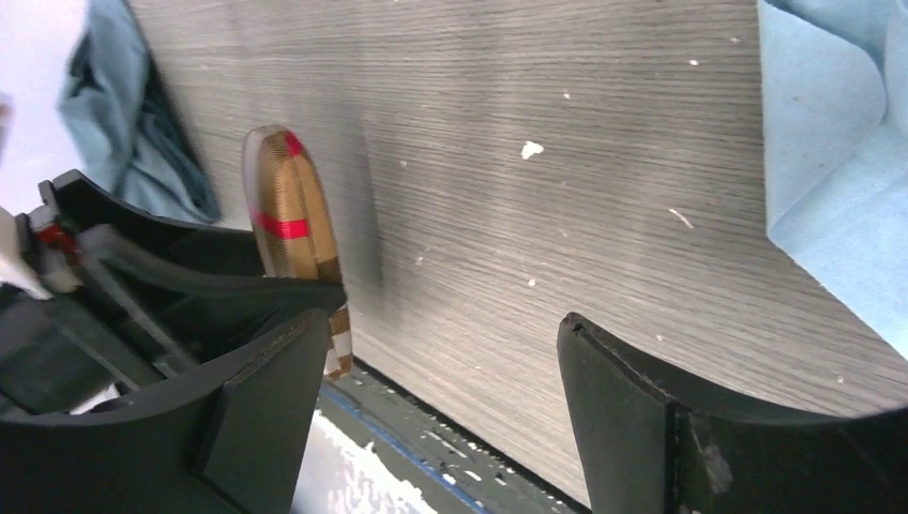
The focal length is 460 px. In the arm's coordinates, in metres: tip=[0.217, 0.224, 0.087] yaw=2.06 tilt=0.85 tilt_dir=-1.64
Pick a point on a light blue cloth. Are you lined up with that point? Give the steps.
Light blue cloth: at (846, 161)
Spot straight below the gripper: (565, 246)
Error right in the picture ≈ 0.081 m
Error up in the picture ≈ 0.053 m
Picture right, in the arm's axes = (cos(yaw), sin(yaw)) = (cos(2.06), sin(2.06)) = (-0.470, 0.883)
Picture up, in the arm's axes = (-sin(yaw), cos(yaw)) = (-0.883, -0.470)
Move = error right × picture right + error up × picture up = 0.081 × (-0.470, 0.883) + 0.053 × (-0.883, -0.470) = (-0.085, 0.047) m
Target = tip + move = (0.217, 0.224) + (-0.085, 0.047) = (0.132, 0.271) m
Length of the move = √((-0.085)² + 0.047²) = 0.097 m
Lined up (within 0.02 m)? 0.097 ≥ 0.02, so no
